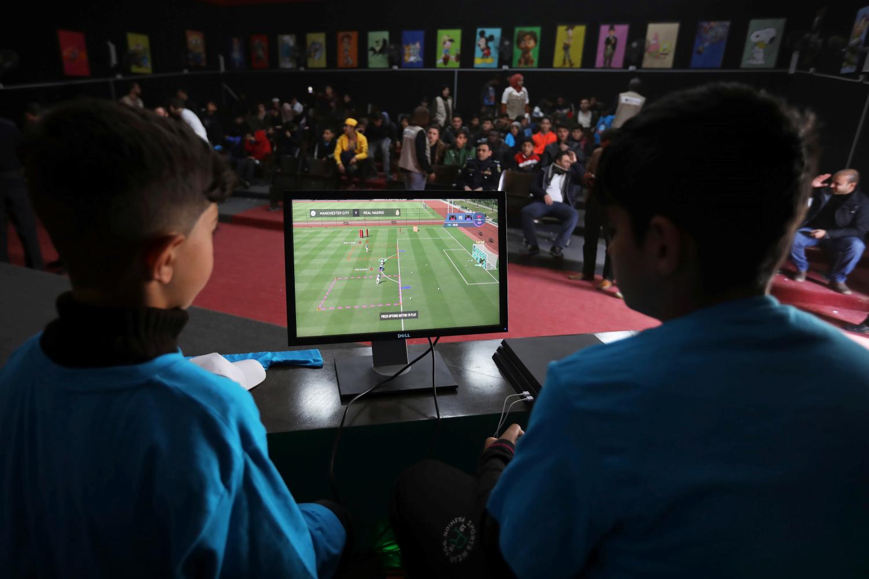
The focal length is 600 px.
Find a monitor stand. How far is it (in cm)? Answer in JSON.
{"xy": [389, 366], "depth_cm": 124.8}
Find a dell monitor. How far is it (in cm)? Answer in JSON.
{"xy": [393, 276], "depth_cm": 119.4}
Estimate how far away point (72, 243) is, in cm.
68.0
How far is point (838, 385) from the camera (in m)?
0.611
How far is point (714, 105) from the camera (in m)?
0.645
